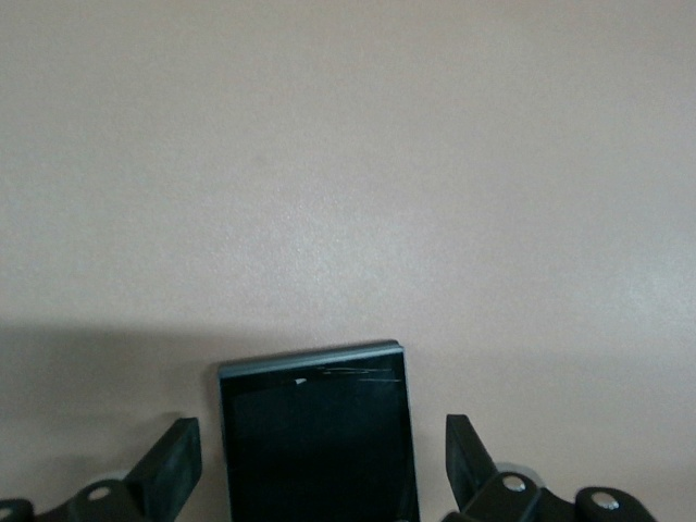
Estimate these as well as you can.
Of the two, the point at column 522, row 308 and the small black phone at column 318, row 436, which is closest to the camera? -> small black phone at column 318, row 436
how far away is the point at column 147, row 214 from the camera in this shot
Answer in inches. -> 6.4
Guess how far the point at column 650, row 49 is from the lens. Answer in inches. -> 9.6
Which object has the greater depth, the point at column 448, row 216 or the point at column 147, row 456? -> point at column 448, row 216
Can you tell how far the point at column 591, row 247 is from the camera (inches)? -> 8.6
